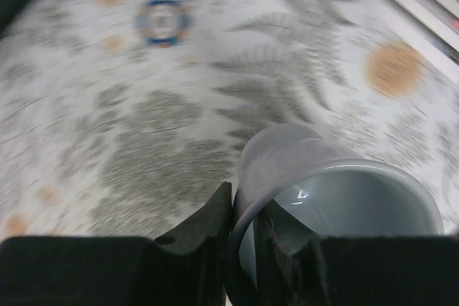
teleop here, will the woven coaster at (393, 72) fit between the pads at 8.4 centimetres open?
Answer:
yes
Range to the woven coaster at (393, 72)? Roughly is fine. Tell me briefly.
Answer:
Close to 21 centimetres.
